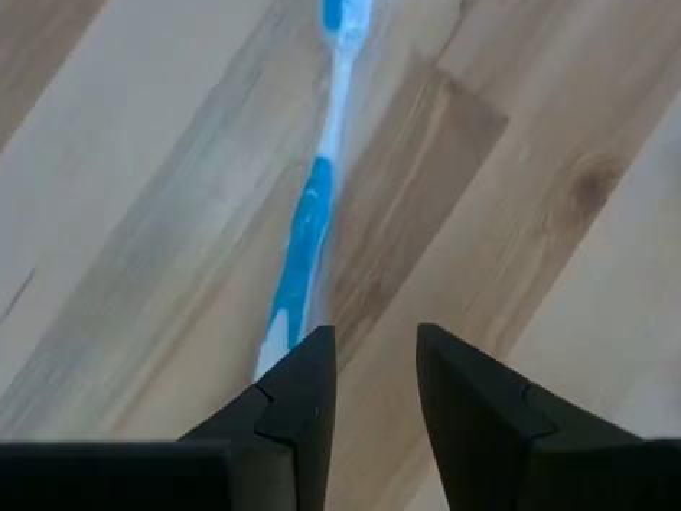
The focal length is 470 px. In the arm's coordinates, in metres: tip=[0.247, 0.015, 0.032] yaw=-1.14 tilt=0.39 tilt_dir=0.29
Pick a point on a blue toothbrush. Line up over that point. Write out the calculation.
Blue toothbrush: at (303, 251)
Where the gripper would land: (361, 318)
Gap right in the image ~ -0.019 m
Gap up in the image ~ 0.022 m
Image right, in the arm's axes = (cos(yaw), sin(yaw)) = (cos(-1.14), sin(-1.14)) = (0.418, -0.909)
Image up, in the arm's axes = (-sin(yaw), cos(yaw)) = (0.909, 0.418)
Move = gap right * image right + gap up * image up = -0.019 * (0.418, -0.909) + 0.022 * (0.909, 0.418) = (0.012, 0.026) m
Target = tip + move = (0.247, 0.015) + (0.012, 0.026) = (0.259, 0.041) m
Length of the move = sqrt(0.012**2 + 0.026**2) = 0.029 m
Lined up already (within 0.02 m)? 0.029 >= 0.02, so no
